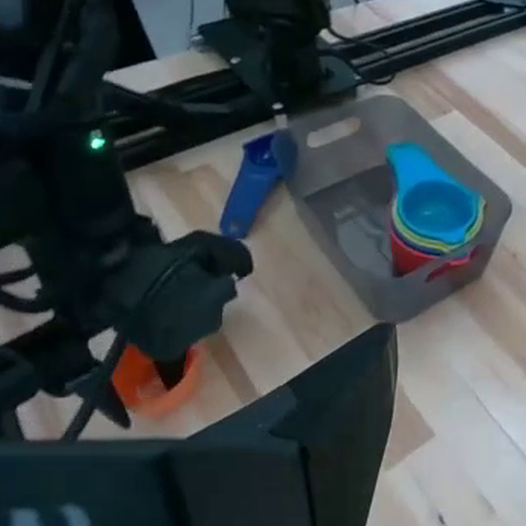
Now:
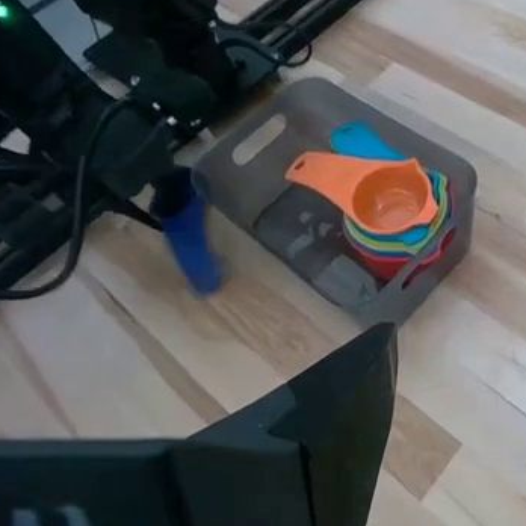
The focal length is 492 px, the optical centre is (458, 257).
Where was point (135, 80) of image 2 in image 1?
[235, 60]
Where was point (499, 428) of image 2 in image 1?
[472, 429]
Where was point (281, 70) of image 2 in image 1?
[362, 87]
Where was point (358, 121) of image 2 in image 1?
[421, 141]
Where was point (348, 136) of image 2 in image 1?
[409, 150]
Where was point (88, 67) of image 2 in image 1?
[197, 39]
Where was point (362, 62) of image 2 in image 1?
[428, 102]
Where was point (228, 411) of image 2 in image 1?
[232, 349]
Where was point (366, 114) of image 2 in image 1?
[431, 136]
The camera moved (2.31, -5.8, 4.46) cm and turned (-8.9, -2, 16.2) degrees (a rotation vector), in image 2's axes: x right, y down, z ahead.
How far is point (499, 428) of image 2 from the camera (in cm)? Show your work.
In image 1: (472, 429)
Lens distortion: small
Corrected for the turn = (472, 429) rotated by (8.9, 2, -16.2) degrees = (523, 336)
Shift in y = 336 - 428 = -92 px
Pixels from centre = 336 - 257 = 79 px
Depth = (focal length · move down - pixels from centre · move ahead) / shift = (492 · (-5.8) - 79 · 4.46) / (-92) = (-2853.6 - 352.34) / (-92) = -3205.94 / (-92) = 34.8 cm
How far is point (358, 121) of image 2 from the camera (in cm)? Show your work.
In image 1: (421, 141)
Lens distortion: small
Corrected for the turn = (421, 141) rotated by (8.9, 2, -16.2) degrees = (393, 72)
Shift in y = 72 - 121 = -49 px
Pixels from centre = 72 - 257 = -185 px
Depth = (focal length · move down - pixels from centre · move ahead) / shift = (492 · (-5.8) - (-185) · 4.46) / (-49) = (-2853.6 - (-825.1)) / (-49) = -2028.5 / (-49) = 41.4 cm
